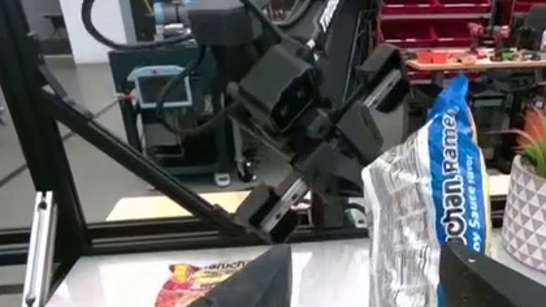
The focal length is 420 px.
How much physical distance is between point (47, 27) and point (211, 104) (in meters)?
3.845

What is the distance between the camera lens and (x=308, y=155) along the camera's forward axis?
1.044 feet

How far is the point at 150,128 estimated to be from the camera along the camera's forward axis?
2.767 meters

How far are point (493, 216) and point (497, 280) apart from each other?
59.3 cm

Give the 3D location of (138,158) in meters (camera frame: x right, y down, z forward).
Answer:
(-0.169, 0.007, 0.560)

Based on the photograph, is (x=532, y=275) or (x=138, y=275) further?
(x=138, y=275)

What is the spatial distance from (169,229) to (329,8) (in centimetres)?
38.1

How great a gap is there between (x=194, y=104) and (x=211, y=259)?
225.5 cm

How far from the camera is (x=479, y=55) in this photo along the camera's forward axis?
290.6cm

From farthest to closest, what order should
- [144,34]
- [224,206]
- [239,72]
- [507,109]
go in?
[144,34] → [507,109] → [224,206] → [239,72]

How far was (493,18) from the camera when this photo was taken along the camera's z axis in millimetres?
3668

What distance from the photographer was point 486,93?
2.767m

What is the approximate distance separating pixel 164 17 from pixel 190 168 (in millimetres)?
913

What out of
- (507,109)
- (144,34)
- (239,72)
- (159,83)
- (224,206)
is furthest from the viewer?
(144,34)

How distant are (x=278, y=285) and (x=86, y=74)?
6.066m

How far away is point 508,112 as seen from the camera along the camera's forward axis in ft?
9.190

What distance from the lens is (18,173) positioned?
3.168m

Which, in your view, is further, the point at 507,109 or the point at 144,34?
the point at 144,34

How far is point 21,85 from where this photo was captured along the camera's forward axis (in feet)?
1.694

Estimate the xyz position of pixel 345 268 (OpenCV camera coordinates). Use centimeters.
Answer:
(9.4, 14.9, 52.9)

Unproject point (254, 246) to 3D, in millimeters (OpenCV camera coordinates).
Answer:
(-25, 131, 590)

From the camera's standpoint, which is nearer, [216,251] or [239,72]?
[239,72]

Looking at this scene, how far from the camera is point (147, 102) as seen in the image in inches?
99.61
